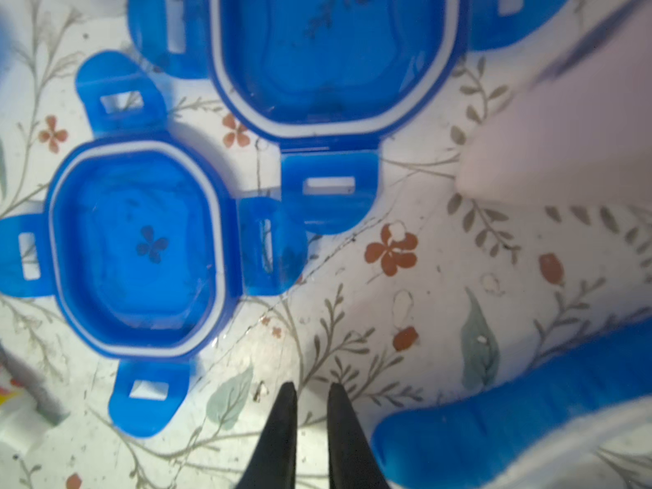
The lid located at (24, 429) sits 133 mm from the gripper's fingertips.
